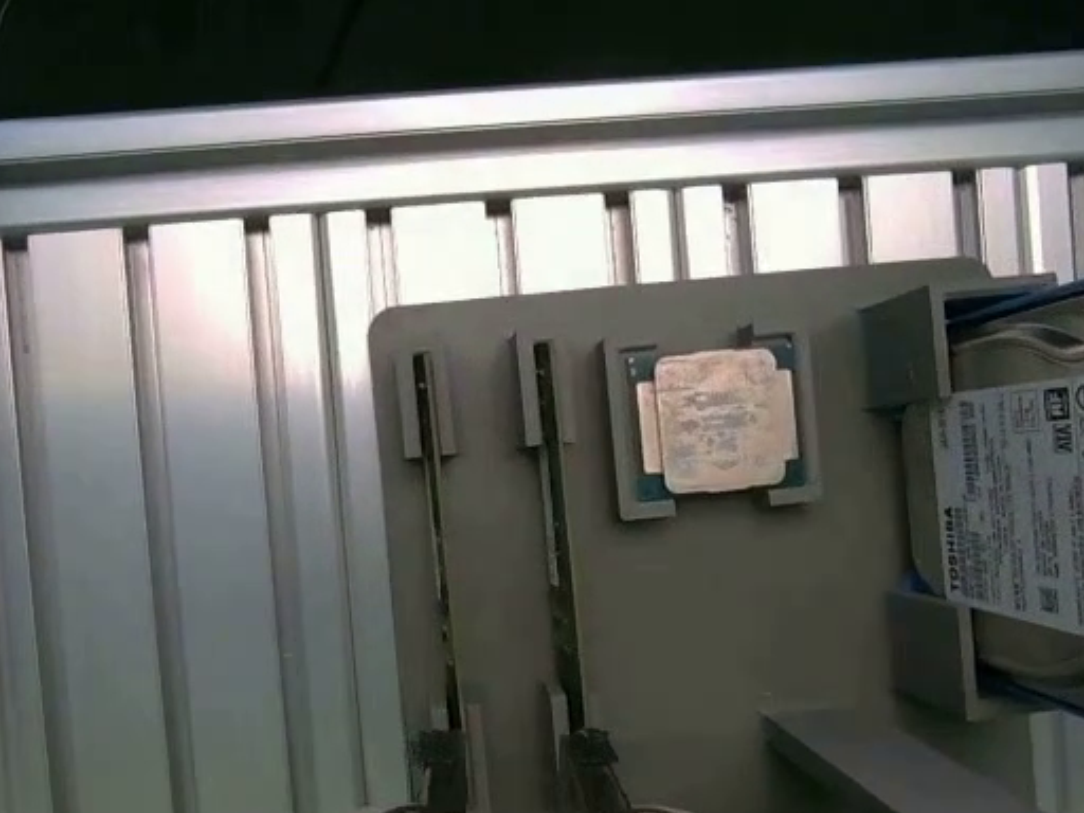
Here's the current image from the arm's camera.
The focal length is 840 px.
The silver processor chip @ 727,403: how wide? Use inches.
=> 1.7 inches
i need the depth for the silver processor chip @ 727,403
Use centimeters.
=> 25.7 centimeters
